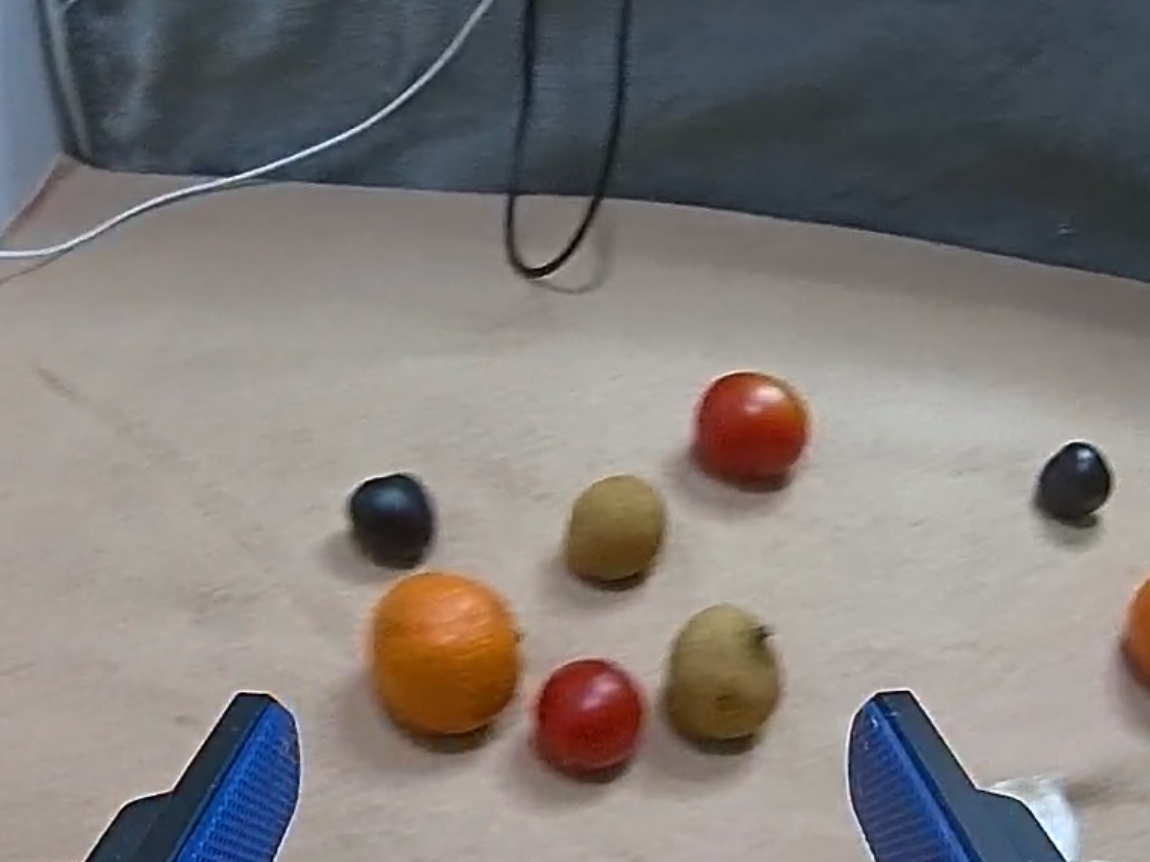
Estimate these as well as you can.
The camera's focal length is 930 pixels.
Suppose the red tomato seen at (747, 429) stays put and the orange seen at (444, 634) is blown away from it. Would the orange seen at (444, 634) drift to the right in the photo?

No

Which is nearer to bumping into the bottom border of the picture: the red tomato seen at (747, 429) or the orange seen at (444, 634)?

The orange

If the red tomato seen at (747, 429) tows the orange seen at (444, 634) behind it, which way is the pair heading in the image, right or left?

Right

